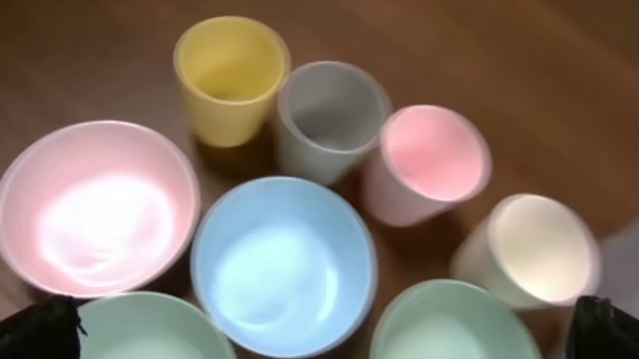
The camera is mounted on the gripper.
Horizontal direction the large bowl at x=94, y=204 must be moved in the image to align with the gripper: right.
To come in line with the gripper, the light blue bowl at x=283, y=257 has to travel across the image to the right.
